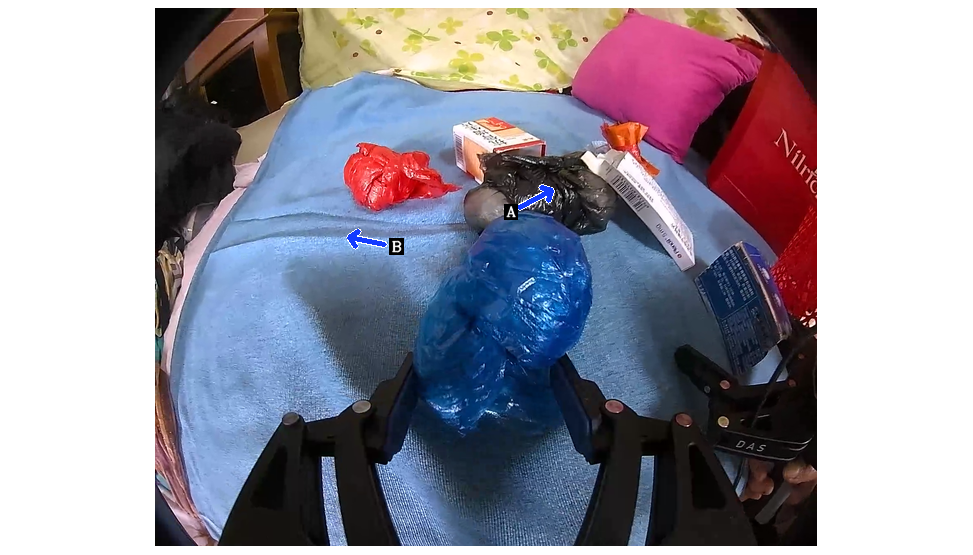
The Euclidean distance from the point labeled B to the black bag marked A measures 6 inches.
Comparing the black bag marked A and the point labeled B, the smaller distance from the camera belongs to the black bag marked A.
